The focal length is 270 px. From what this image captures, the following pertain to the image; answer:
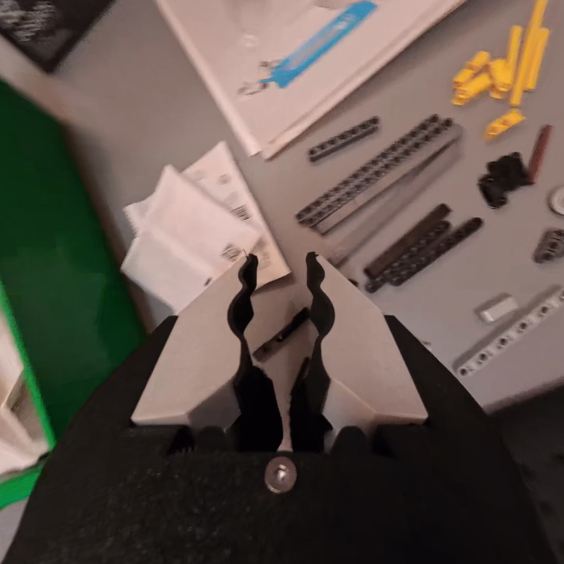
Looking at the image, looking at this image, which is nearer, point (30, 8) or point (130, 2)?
point (30, 8)

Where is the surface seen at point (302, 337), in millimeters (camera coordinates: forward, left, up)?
(201, -16, -42)

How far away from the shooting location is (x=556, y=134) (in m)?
0.177

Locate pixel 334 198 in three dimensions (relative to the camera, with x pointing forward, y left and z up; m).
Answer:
(0.193, -0.038, 0.060)

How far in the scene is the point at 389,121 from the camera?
0.196 metres

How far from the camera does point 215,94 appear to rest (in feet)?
0.713

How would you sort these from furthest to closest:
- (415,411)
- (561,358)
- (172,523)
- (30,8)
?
(30,8) > (561,358) > (415,411) > (172,523)

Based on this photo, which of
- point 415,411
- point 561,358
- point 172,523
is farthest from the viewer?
point 561,358

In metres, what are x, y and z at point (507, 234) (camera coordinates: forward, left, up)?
(0.180, -0.154, 0.032)

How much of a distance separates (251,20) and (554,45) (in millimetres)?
212

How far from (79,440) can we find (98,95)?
0.942ft

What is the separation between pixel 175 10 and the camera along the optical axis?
0.224 metres

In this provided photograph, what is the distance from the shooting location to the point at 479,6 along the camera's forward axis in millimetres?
187

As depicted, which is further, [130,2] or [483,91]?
[130,2]

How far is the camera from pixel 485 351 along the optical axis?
0.175 metres

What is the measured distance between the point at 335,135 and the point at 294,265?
101mm

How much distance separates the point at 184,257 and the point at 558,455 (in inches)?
10.50

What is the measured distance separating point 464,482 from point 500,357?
0.171 m

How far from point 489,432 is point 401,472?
2.7 cm

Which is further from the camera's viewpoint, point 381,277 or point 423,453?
point 381,277

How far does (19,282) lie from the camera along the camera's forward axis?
134 mm

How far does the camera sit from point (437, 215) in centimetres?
18.2

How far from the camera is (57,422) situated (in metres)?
0.120
